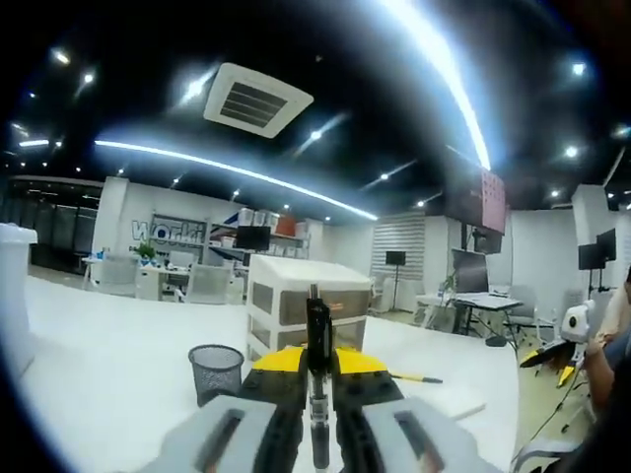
Q: Depth of the black pen near (316, 330) from the viewer? Don't use digits.
A: eleven centimetres
Q: The point at (168, 129): less than 100 centimetres from camera? (Y/N)
A: N
Q: Is the point at (399, 317) set back farther from the camera than the point at (286, 318)? (Y/N)
A: Y
Q: closest to cam between the point at (322, 108) and the point at (255, 183)?
A: the point at (322, 108)
Q: Camera-wise, the point at (450, 228) or the point at (163, 119), which is closer?
A: the point at (163, 119)
Q: Estimate the distance that separates the point at (286, 318) and the black pen near (316, 330). Don't use digits.
A: twenty-three centimetres
